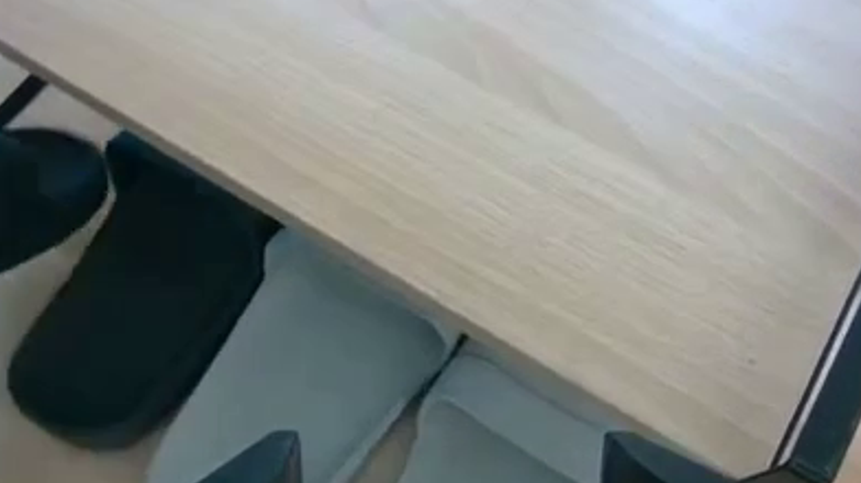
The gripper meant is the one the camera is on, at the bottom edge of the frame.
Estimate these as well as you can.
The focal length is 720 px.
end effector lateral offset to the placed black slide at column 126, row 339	14.6 centimetres left.
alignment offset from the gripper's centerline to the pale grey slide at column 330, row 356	4.5 centimetres left, then 6.6 centimetres down.
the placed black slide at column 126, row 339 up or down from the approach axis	Down.
